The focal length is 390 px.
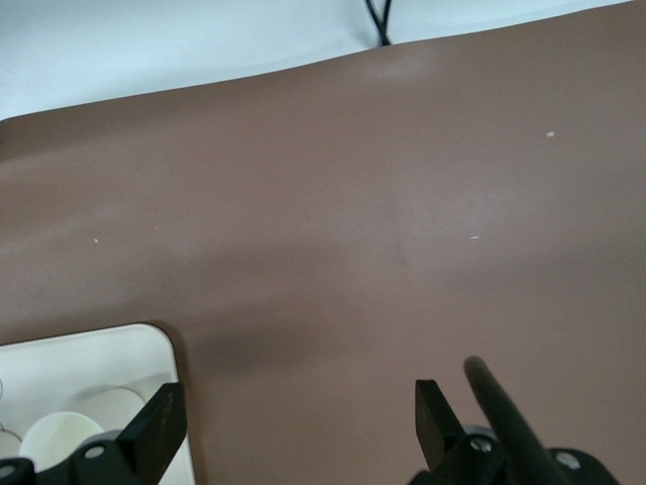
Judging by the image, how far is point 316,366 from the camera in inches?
15.48

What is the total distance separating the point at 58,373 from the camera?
1.294 feet

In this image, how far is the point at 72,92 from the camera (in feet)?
1.317

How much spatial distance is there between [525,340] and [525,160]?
17.9 cm

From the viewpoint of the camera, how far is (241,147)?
0.394 m

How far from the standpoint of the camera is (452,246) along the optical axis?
0.389m

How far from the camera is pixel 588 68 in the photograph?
38.5cm

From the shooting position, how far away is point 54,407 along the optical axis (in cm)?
39.4

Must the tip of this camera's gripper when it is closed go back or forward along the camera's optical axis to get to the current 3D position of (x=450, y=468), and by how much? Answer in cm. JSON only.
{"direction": "back", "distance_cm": 7.1}

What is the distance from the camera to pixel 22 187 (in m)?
0.400

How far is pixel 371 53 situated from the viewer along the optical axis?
1.280 feet

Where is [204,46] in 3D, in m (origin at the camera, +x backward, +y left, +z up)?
(-0.398, 0.124, 0.202)

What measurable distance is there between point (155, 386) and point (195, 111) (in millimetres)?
281

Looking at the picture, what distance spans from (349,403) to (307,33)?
377mm

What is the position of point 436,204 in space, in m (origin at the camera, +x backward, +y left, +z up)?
(-0.389, -0.111, 0.039)

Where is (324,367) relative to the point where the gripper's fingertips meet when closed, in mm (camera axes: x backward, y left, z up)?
(-229, -10, -64)

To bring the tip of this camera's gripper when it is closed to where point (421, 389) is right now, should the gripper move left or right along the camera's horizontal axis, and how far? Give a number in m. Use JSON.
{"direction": "right", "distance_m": 0.045}

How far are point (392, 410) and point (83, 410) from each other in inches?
11.26

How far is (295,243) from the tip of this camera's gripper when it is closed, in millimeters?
238

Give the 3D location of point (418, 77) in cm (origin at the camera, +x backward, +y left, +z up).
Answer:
(-38.9, -9.3, 16.7)

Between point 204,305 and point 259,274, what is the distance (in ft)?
0.214

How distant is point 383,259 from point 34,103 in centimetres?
39.4
